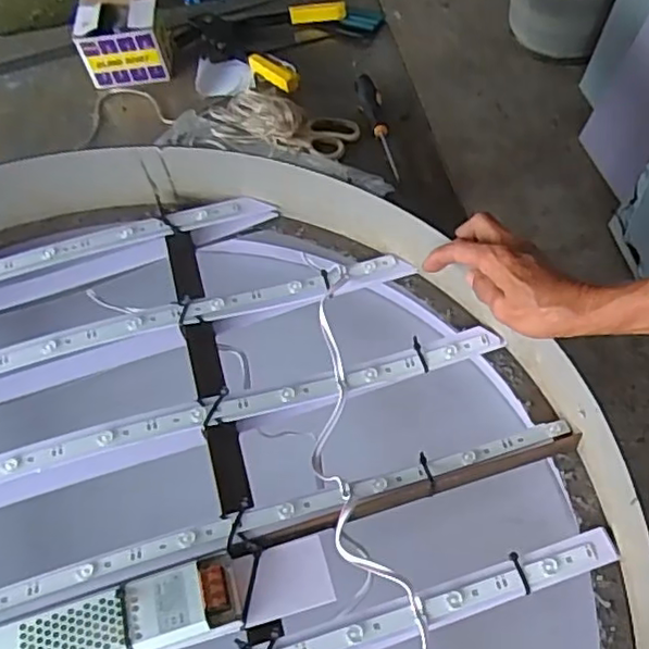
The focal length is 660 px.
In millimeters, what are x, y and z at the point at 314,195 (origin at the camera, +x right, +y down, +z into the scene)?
(-8, -130, 688)

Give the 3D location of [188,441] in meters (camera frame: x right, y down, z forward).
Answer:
(-0.116, 0.102, 0.576)

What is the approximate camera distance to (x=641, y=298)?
1.520ft

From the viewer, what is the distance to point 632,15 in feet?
5.85

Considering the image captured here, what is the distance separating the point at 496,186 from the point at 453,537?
156.4 cm

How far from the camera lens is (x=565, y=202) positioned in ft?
5.92

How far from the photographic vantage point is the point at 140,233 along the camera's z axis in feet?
2.34

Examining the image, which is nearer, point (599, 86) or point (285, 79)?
point (285, 79)

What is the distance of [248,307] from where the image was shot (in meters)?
0.65

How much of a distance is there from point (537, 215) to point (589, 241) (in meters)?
0.17

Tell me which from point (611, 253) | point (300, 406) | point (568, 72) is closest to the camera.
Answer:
point (300, 406)

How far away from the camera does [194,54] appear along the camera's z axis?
1084mm

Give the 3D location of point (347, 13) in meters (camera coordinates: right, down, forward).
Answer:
(0.040, -0.477, 1.068)

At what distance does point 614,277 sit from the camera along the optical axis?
1696 millimetres

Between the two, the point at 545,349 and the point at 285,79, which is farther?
the point at 285,79

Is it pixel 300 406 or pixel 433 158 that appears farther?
pixel 433 158

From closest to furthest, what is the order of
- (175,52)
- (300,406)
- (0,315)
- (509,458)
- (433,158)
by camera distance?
(509,458) → (300,406) → (0,315) → (433,158) → (175,52)

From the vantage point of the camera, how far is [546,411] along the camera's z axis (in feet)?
1.83

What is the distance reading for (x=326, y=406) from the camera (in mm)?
598

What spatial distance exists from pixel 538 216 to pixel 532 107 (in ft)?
1.49

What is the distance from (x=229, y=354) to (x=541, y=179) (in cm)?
152.0

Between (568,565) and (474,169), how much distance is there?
5.573 ft

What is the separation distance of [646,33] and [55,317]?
174.3cm
